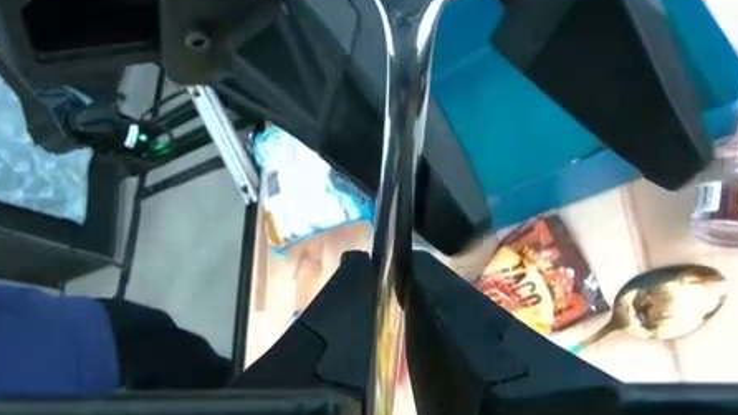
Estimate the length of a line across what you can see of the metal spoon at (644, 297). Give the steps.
True span: about 3.9 cm
Edges: (641, 274), (650, 338)
Apparent span = sqrt((650 - 641)^2 + (338 - 274)^2) = 65 px
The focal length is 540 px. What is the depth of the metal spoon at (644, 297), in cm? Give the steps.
Distance = focal length * true span / apparent span = 540 * 3.9 / 65 = 32.4 cm
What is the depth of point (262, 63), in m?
0.116
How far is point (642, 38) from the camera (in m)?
0.115
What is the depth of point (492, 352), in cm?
6.7
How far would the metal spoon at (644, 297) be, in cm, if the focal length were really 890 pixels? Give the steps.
Distance = focal length * true span / apparent span = 890 * 3.9 / 65 = 53.4 cm
